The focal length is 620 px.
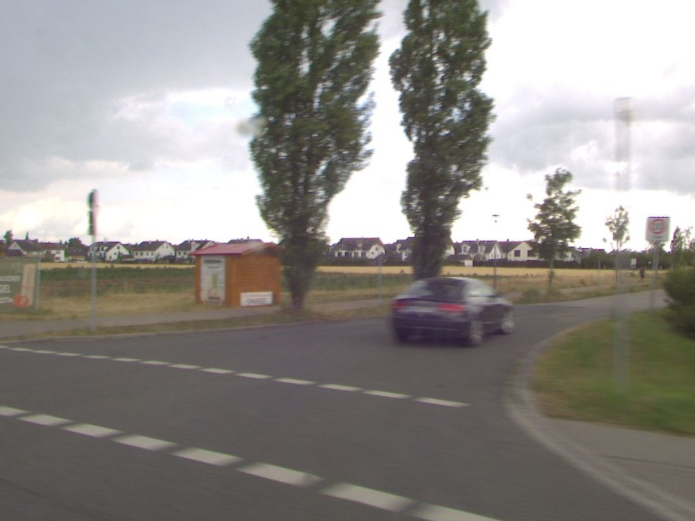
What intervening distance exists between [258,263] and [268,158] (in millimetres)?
7578

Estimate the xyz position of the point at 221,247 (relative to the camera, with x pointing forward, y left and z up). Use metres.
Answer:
(25.31, 4.95, 0.51)

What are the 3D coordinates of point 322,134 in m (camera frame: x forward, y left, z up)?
(17.00, 0.64, 3.29)

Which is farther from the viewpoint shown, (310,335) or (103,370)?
(310,335)

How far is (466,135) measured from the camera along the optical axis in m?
23.0

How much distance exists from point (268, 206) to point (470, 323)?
25.2 ft

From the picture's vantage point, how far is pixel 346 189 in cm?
1821

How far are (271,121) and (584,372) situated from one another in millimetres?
12226

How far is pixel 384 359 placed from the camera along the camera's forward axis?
36.4ft

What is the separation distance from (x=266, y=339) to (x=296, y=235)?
16.5 feet

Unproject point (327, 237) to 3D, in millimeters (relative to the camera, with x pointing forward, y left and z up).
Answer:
(18727, 570, 670)

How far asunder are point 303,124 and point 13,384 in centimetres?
1092

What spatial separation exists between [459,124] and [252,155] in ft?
30.8

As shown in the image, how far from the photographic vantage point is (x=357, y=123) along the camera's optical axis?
17.2 m

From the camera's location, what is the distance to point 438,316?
12.1 meters

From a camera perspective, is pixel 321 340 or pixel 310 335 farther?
pixel 310 335

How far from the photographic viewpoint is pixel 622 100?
723 cm

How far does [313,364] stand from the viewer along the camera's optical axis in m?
10.3

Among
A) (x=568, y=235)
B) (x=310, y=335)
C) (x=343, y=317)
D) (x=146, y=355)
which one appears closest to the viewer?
(x=146, y=355)

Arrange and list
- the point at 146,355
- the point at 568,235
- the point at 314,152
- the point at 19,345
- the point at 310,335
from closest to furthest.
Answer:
the point at 146,355 < the point at 19,345 < the point at 310,335 < the point at 314,152 < the point at 568,235

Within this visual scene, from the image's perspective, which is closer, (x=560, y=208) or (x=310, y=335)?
(x=310, y=335)

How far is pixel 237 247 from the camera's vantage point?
81.1ft

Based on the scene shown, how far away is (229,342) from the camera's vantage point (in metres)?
13.4
